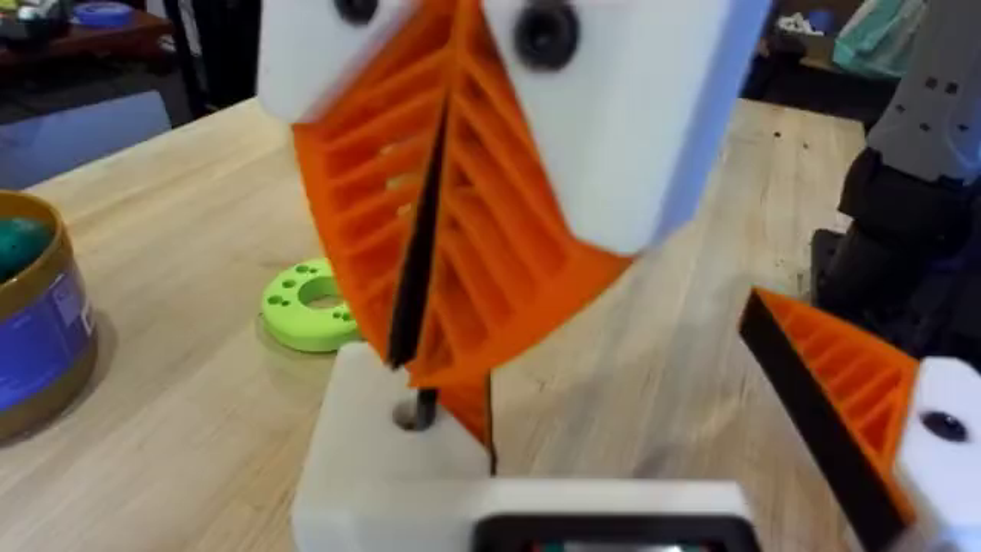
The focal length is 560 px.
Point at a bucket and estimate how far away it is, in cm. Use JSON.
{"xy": [39, 328], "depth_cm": 29.8}
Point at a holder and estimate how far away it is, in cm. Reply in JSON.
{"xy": [385, 466], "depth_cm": 11.8}
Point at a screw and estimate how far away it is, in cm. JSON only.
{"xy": [426, 402], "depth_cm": 12.9}
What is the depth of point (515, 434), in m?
0.342
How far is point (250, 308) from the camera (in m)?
0.417
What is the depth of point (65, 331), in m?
0.316
